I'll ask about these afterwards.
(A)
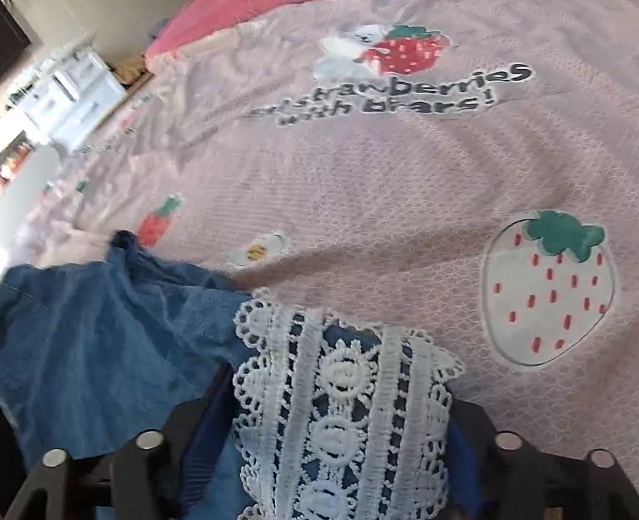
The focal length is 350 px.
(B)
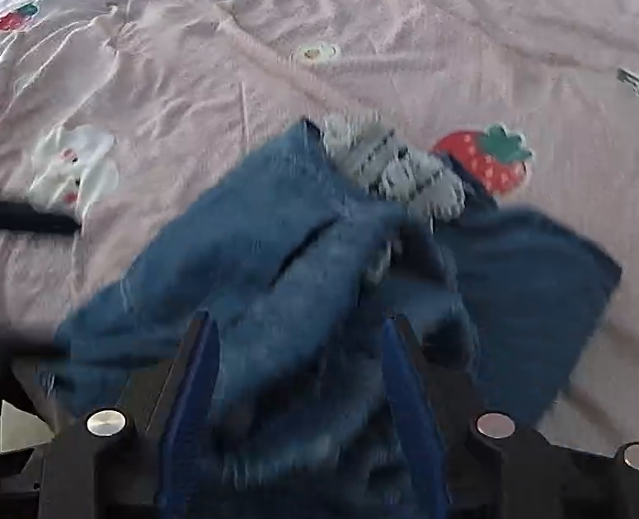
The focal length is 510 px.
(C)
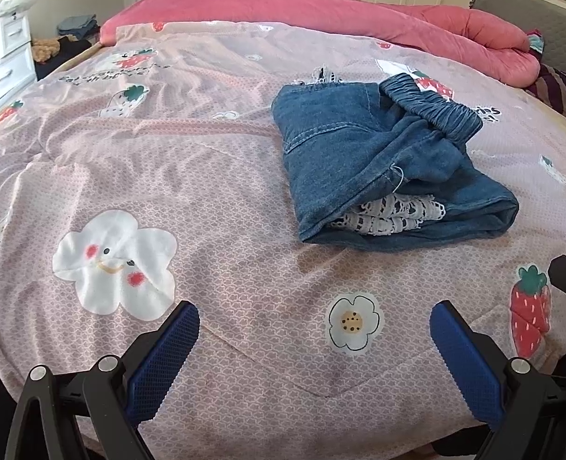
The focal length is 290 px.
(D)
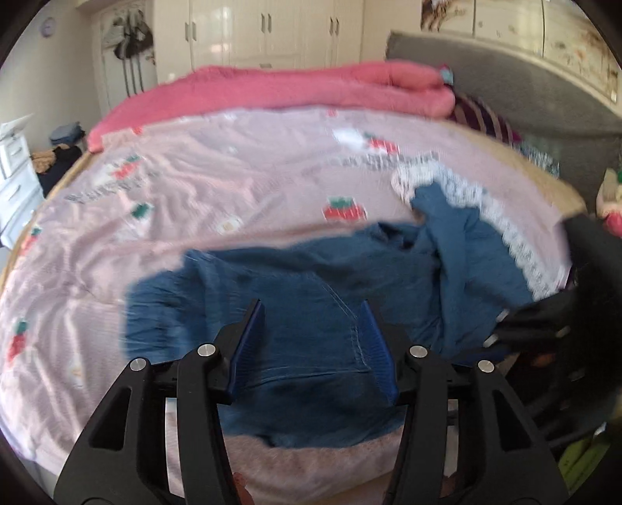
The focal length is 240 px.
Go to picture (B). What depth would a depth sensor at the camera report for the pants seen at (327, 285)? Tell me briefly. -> That's 6.5 inches.
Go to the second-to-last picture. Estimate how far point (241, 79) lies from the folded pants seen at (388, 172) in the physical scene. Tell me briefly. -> About 11.0 inches.
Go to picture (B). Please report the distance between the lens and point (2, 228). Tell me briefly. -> Its depth is about 7.2 inches.
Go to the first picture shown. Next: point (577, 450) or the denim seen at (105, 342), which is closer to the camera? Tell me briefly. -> Looks like point (577, 450).
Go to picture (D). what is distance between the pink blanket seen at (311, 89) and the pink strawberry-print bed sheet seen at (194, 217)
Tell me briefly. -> 24.0 inches or so.
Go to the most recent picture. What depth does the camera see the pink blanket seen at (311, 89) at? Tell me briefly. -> The depth is 25.5 inches.
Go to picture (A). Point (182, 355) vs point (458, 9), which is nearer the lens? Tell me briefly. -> Point (182, 355).
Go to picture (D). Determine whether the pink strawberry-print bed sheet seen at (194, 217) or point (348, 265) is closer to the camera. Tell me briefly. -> That's point (348, 265).
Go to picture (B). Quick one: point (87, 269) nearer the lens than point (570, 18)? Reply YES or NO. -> YES
